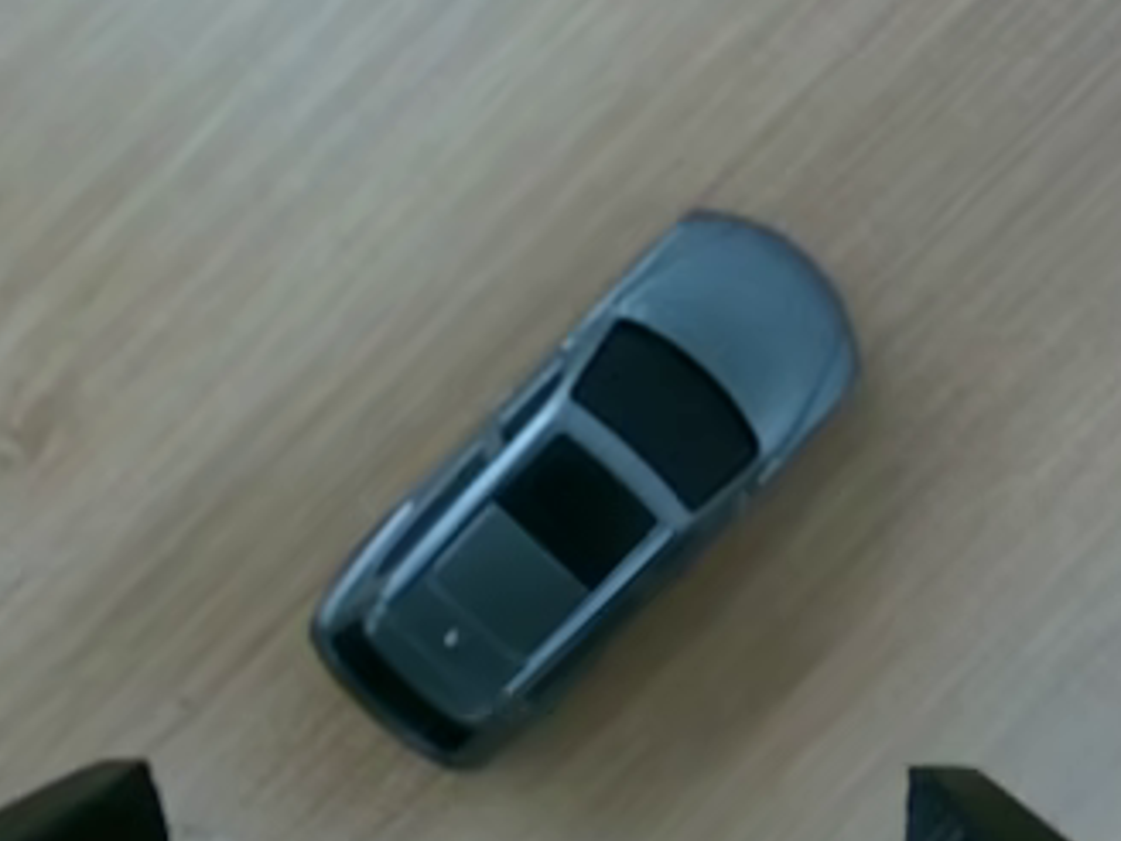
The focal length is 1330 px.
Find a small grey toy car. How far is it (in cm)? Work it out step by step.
Pixel: (586, 483)
Opposite edges: (372, 710), (808, 262)
Span in the image = sqrt((808 - 372)^2 + (710 - 262)^2) = 625 px
Real span ≈ 6.4 cm
Depth = focal length * real span / span in the image = 1330 * 6.4 / 625 = 13.6 cm
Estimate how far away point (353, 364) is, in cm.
15.2
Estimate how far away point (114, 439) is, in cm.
15.0
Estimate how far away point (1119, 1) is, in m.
0.15
